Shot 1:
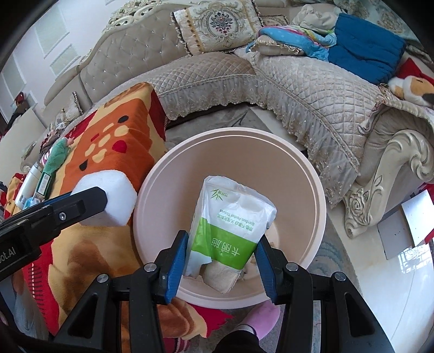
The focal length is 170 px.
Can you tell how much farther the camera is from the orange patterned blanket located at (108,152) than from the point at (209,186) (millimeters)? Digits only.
104
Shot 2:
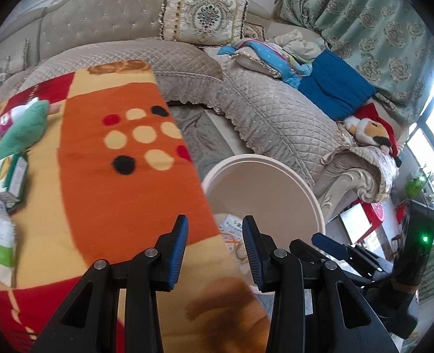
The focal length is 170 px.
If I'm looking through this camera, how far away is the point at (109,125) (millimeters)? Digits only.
211
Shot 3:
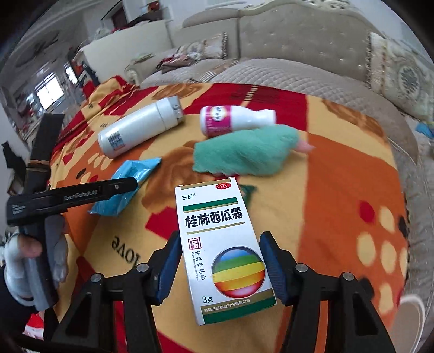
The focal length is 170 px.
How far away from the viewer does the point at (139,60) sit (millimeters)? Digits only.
1117
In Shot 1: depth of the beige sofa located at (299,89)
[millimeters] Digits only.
510
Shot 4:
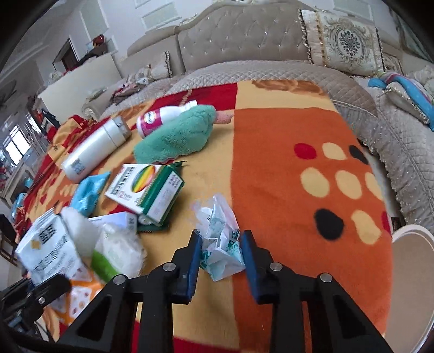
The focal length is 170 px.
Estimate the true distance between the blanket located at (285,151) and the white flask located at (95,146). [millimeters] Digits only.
342
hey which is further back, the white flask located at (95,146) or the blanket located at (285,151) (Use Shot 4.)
white flask
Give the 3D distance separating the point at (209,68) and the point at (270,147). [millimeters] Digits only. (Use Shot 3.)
1250
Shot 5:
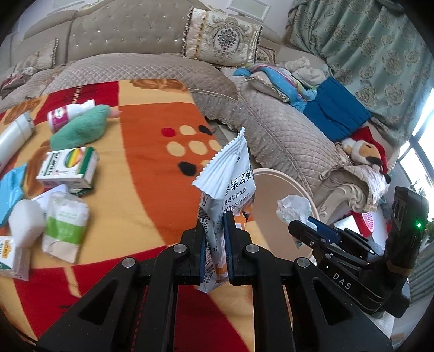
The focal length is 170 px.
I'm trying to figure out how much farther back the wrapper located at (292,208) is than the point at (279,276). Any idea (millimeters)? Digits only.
120
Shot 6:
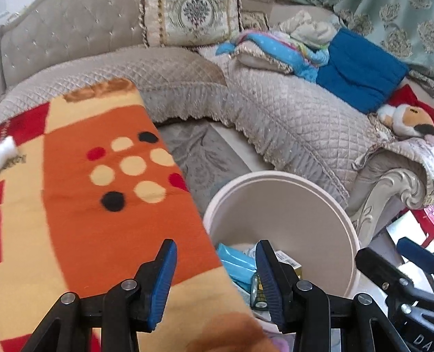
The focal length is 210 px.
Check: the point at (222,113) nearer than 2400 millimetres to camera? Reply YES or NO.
YES
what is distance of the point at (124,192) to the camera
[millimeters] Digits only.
219
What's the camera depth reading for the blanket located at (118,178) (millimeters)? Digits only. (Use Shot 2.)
170
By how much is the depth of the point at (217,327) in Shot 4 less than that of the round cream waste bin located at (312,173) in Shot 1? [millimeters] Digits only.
101
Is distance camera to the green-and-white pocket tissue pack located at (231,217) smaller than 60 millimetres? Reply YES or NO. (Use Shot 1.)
NO
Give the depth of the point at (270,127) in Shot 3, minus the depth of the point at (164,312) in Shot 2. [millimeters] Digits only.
67
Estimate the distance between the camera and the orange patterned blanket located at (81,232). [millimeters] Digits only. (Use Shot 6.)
177
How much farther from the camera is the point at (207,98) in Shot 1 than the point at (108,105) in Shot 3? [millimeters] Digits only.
426
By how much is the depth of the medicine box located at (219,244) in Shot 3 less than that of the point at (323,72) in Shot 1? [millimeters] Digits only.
308
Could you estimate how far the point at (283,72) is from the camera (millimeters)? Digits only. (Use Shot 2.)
800
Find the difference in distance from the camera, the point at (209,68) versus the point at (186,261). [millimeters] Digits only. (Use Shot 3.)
923
